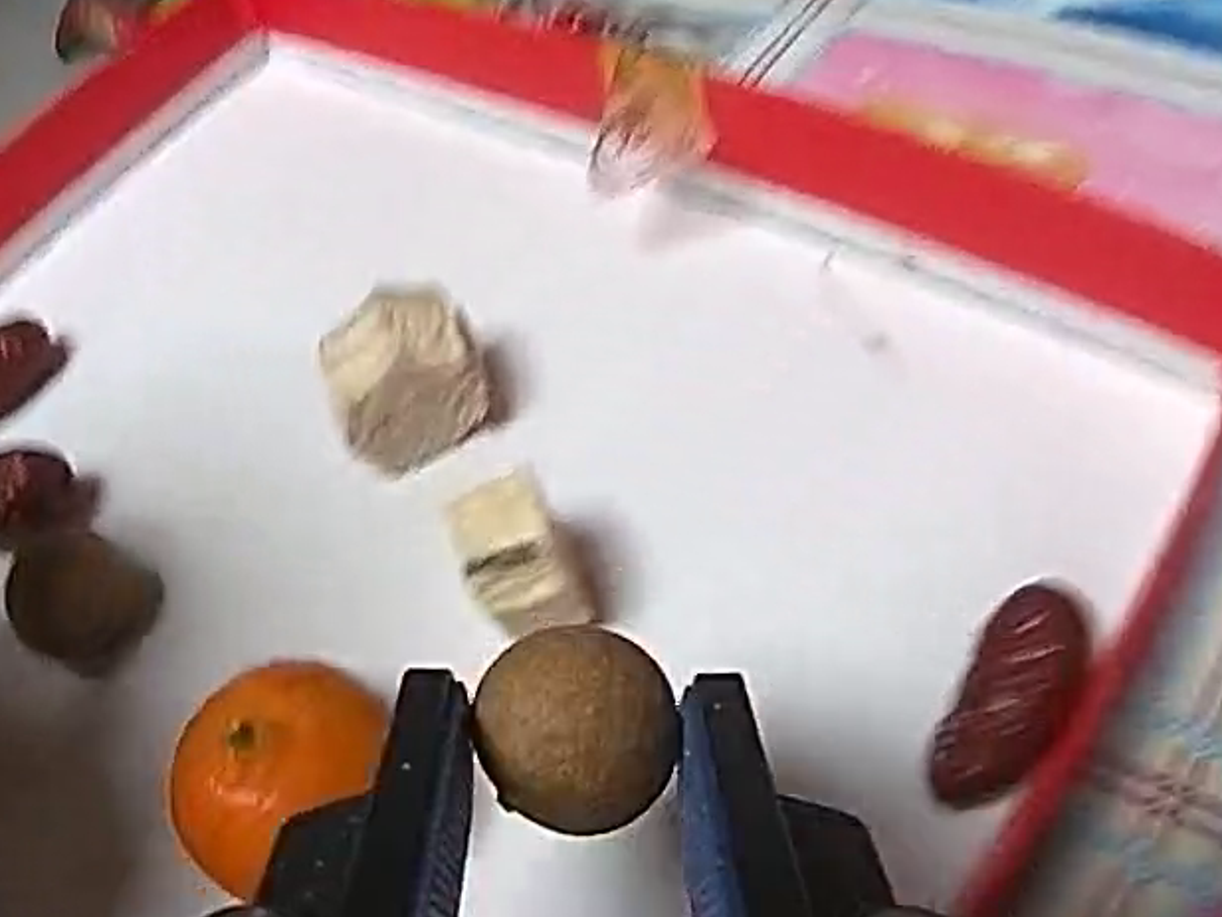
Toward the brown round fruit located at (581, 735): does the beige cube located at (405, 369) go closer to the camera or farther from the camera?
closer
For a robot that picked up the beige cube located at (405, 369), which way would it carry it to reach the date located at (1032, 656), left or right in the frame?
right
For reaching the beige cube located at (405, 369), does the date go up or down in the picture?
up
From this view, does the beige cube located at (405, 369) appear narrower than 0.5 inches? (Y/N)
N.
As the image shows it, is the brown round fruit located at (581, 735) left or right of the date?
left
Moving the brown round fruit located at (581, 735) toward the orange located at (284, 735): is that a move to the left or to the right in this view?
left
